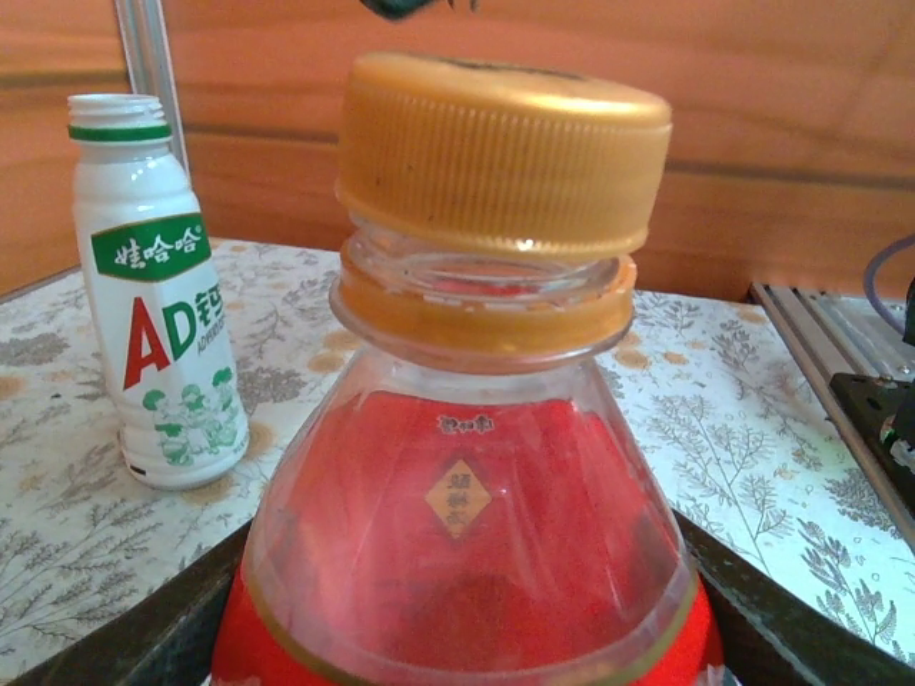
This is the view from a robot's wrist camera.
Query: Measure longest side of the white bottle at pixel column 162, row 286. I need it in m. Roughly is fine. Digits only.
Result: 0.20
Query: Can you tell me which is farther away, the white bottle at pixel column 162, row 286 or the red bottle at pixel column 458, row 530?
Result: white bottle
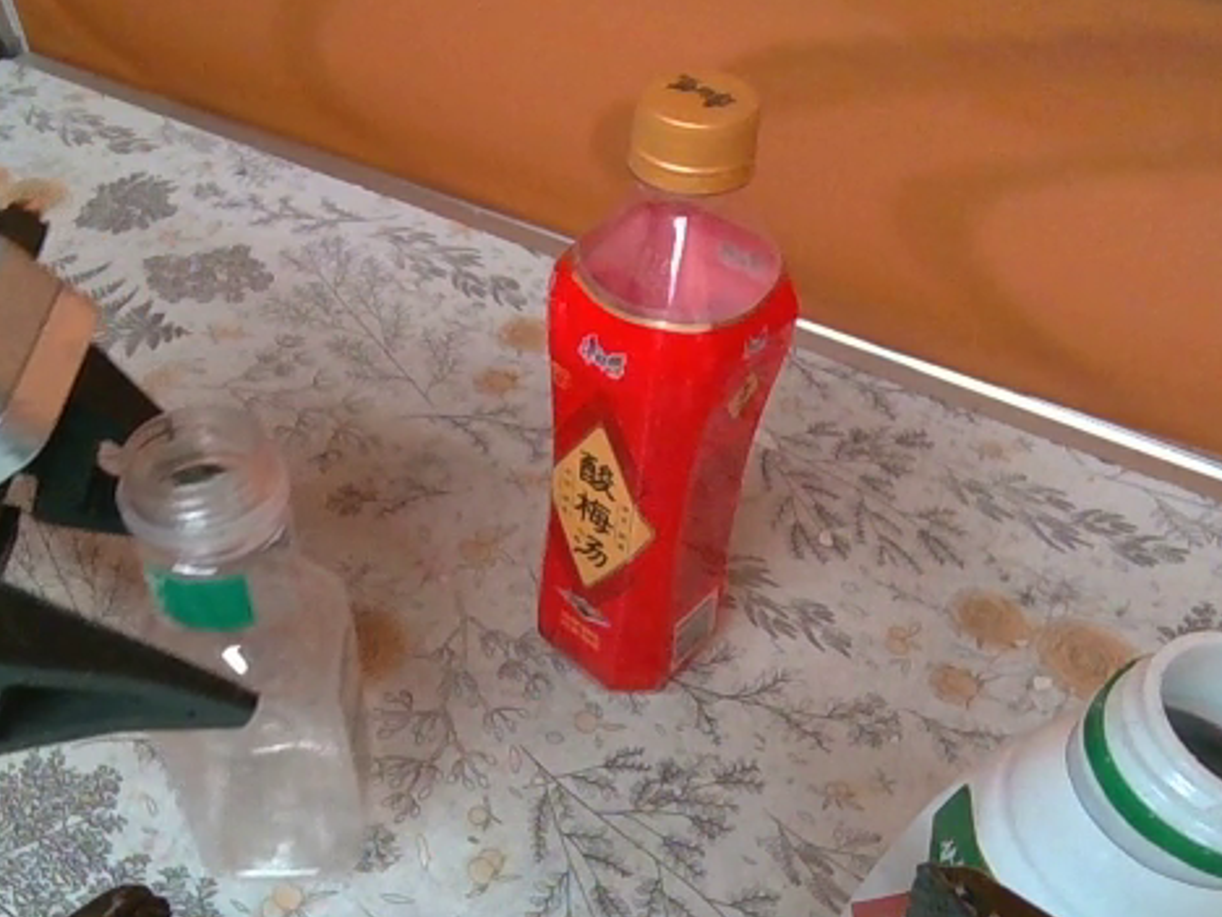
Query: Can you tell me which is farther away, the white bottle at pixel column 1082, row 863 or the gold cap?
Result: gold cap
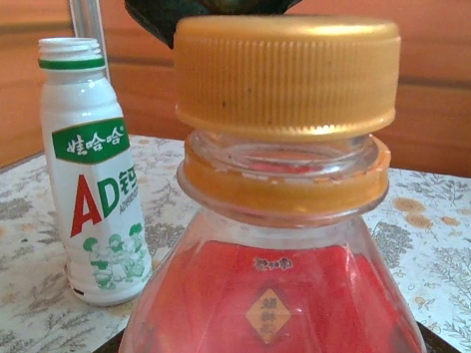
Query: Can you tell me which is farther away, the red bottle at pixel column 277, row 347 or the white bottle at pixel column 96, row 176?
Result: white bottle
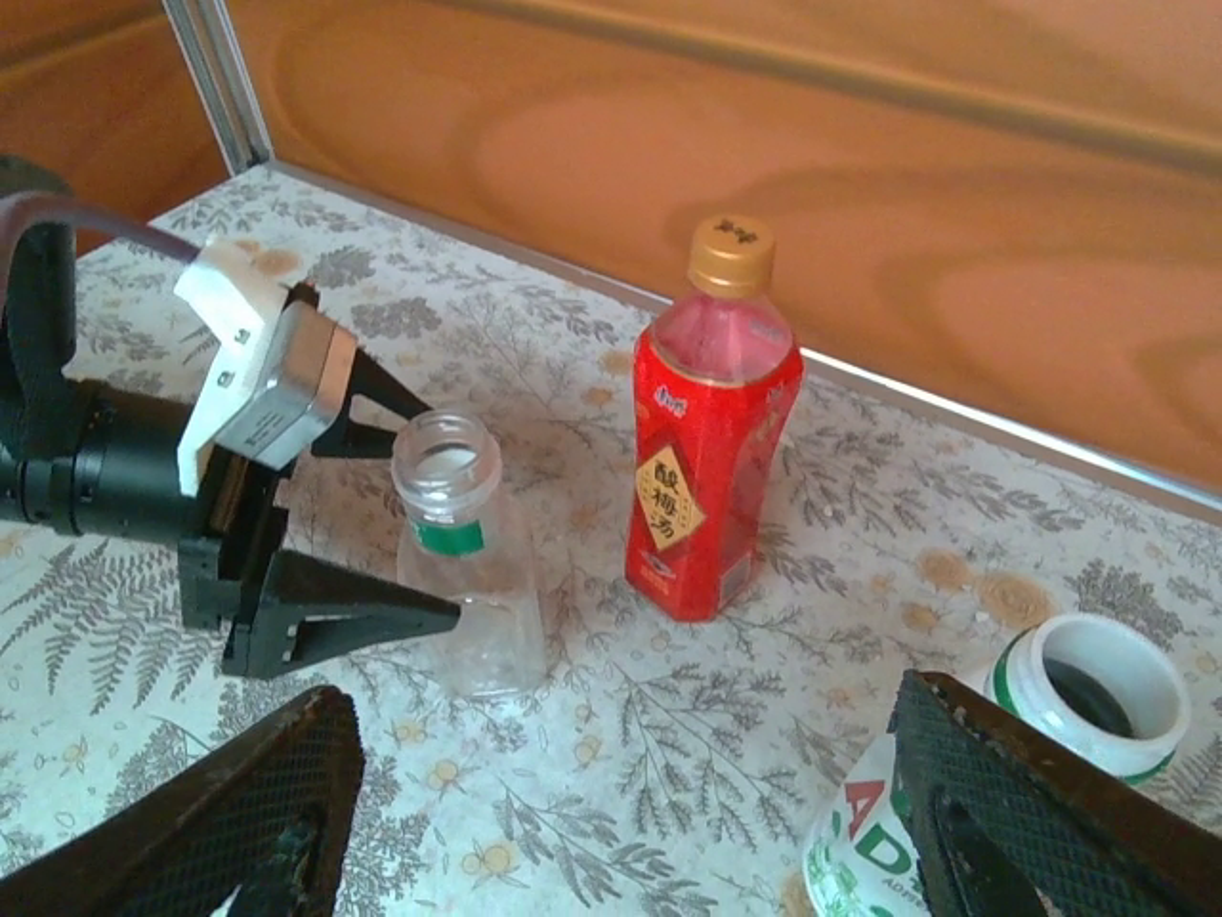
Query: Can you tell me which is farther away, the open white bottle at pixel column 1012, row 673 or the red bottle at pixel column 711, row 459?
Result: red bottle
